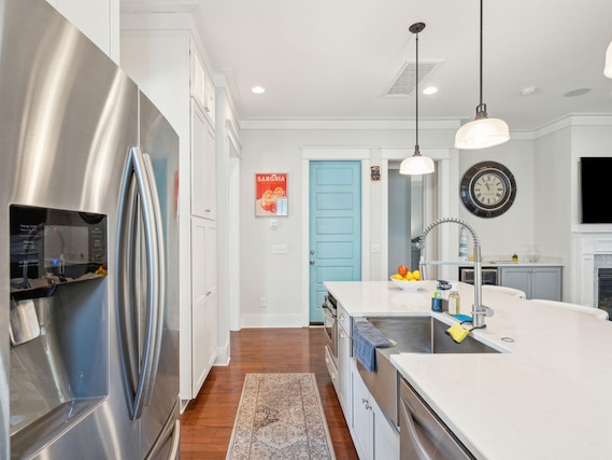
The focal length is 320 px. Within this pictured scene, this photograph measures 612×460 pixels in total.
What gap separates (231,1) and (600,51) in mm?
3089

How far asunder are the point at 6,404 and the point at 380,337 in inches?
46.1

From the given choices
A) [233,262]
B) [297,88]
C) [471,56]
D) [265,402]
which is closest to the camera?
[265,402]

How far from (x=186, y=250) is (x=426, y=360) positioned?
67.8 inches

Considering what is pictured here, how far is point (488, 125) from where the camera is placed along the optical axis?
181 centimetres

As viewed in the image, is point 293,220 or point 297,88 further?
point 293,220

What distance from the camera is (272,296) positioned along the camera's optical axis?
4.30 m

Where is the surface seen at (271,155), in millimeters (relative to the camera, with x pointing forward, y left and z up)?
(4316, 481, 1020)

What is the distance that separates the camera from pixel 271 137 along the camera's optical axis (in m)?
4.32

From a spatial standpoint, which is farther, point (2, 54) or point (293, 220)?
point (293, 220)

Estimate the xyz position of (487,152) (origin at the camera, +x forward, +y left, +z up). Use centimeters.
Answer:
(480, -269, 115)

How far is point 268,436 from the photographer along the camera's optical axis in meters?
1.91

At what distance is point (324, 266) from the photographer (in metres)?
4.39

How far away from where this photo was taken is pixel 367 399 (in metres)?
1.48

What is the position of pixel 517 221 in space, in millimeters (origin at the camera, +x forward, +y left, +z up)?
(4869, -3173, 129)

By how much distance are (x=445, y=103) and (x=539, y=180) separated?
2.12 m

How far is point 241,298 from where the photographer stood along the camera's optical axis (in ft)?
14.0

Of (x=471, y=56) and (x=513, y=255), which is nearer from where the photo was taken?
(x=471, y=56)

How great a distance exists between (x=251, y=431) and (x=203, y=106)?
238 cm

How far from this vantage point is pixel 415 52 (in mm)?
2750

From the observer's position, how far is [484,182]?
15.7 ft

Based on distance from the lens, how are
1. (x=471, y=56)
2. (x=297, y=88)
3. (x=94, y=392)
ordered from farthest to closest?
(x=297, y=88) → (x=471, y=56) → (x=94, y=392)

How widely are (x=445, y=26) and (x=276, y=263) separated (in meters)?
3.11
